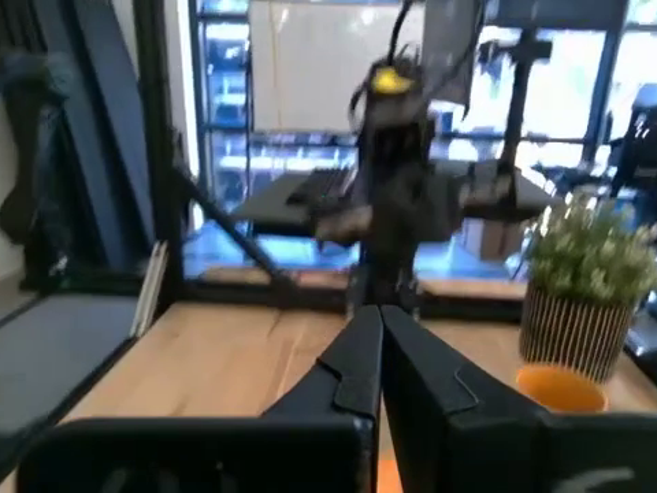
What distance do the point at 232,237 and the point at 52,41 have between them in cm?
219.6

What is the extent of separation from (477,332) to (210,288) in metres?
0.459

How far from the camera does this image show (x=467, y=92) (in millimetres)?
964

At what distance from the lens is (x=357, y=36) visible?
2989mm

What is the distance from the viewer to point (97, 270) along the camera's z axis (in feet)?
2.738

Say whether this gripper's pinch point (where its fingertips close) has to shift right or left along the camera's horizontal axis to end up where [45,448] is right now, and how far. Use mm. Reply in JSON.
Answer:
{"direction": "left", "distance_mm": 36}

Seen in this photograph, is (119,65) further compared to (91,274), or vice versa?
(119,65)

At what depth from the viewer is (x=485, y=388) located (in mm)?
65

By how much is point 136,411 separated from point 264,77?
3027mm

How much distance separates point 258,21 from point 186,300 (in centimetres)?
282.5

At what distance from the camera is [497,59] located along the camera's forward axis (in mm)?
1201

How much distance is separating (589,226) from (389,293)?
30.9 centimetres

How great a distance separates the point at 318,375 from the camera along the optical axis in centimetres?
6.9

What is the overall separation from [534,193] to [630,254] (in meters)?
0.542

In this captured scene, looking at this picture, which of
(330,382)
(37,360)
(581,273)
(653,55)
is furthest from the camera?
(653,55)

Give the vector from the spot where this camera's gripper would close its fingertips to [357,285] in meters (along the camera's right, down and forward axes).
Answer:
(0.039, 0.050, 0.673)

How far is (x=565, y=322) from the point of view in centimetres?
56.0

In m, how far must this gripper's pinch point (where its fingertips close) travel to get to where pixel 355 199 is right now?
0.280

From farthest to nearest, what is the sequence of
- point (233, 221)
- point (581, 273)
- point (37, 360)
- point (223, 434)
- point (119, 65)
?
point (119, 65) → point (233, 221) → point (37, 360) → point (581, 273) → point (223, 434)

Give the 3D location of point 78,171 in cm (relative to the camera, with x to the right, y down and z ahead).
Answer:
(-136.6, -40.8, 246.4)

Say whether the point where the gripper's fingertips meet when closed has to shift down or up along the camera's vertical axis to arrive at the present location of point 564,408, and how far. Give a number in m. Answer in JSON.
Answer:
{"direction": "down", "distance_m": 0.136}

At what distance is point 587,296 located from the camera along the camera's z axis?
1.747 ft

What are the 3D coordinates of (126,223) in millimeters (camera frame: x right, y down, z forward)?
(-1255, -141, 2801)

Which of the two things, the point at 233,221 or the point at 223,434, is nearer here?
the point at 223,434

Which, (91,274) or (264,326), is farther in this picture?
(91,274)

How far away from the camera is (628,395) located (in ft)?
1.842

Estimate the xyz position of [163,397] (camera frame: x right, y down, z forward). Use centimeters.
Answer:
(-19.9, 18.3, 54.1)
